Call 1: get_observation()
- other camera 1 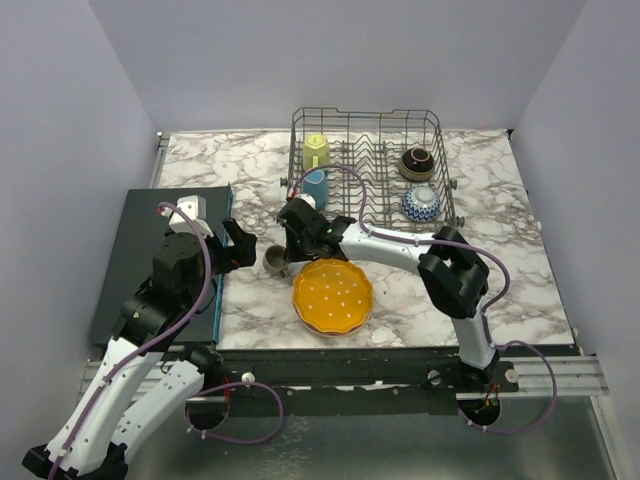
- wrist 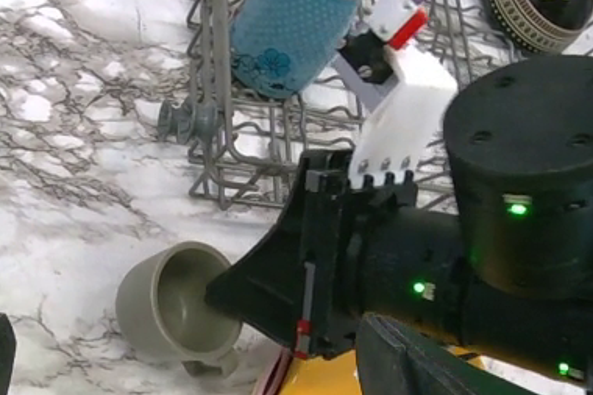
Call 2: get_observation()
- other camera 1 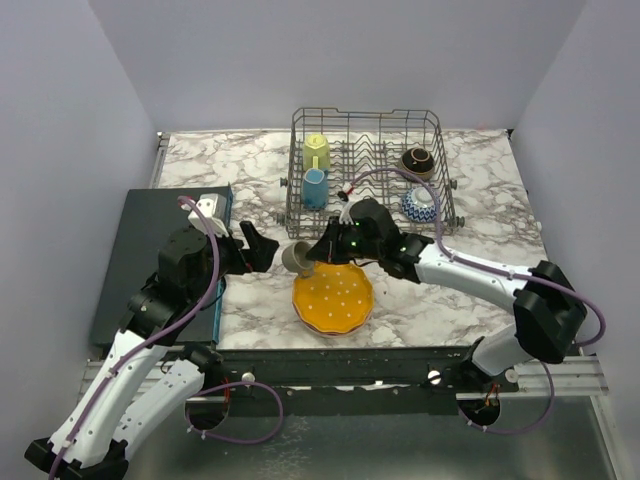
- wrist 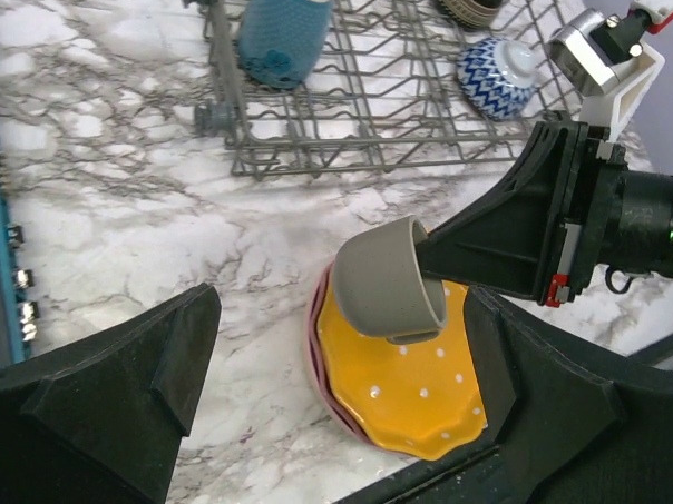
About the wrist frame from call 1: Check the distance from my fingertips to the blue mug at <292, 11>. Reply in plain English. Approximately 32.4 centimetres.
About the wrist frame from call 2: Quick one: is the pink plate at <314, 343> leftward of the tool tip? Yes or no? Yes.
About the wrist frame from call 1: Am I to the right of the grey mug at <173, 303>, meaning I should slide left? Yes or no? Yes.
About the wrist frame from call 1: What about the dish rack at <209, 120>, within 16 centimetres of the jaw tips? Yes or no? No.
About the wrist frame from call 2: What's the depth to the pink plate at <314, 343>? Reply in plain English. Roughly 34.4 centimetres.
